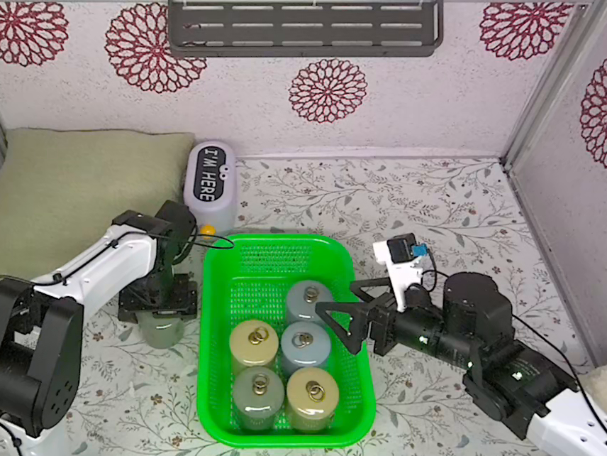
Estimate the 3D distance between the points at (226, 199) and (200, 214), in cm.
6.0
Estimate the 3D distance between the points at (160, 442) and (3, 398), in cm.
40.7
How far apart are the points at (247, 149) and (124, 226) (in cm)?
64.1
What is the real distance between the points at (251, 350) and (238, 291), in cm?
18.3
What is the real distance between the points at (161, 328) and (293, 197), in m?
0.453
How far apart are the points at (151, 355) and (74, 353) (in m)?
0.437
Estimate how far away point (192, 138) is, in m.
1.237
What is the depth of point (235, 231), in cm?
111.7
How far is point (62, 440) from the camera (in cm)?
58.9
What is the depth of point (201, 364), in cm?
83.4
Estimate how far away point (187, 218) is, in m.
0.810
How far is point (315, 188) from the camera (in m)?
1.196
